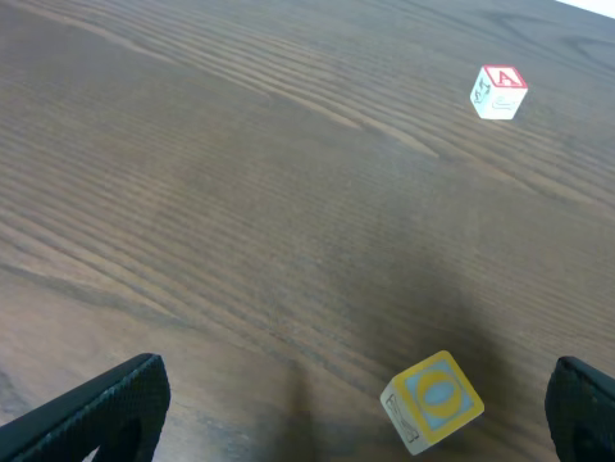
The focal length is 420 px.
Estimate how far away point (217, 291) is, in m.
0.219
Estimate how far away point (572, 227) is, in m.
0.282
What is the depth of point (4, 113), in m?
0.271
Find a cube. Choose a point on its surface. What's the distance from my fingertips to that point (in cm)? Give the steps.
Where the fingertips would meet: at (350, 379), depth ≈ 9.5 cm
Cube: at (429, 398), depth ≈ 17.0 cm
Ahead = object depth - fingertip depth = 17.0 - 9.5 = 7.5 cm
Right of the fingertips ≈ 3.2 cm
Down from the fingertips ≈ 3.5 cm
Distance = √(ahead² + right² + down²) = √(7.5² + 3.2² + 3.5²) = 8.9 cm
